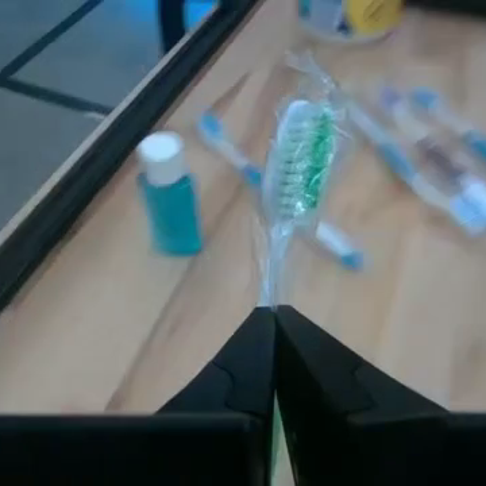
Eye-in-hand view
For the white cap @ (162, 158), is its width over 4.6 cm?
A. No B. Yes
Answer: A
